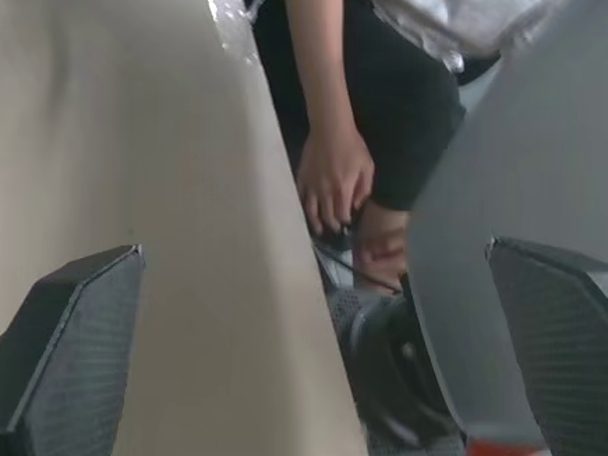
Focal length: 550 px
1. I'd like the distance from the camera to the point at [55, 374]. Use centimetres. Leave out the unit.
6.2
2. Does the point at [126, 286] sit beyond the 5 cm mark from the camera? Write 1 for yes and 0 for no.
1
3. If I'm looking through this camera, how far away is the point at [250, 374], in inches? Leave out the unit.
7.3
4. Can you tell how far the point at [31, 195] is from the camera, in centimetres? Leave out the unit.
17.3
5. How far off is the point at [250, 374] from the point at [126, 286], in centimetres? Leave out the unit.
10.7
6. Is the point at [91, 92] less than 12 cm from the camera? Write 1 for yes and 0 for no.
0
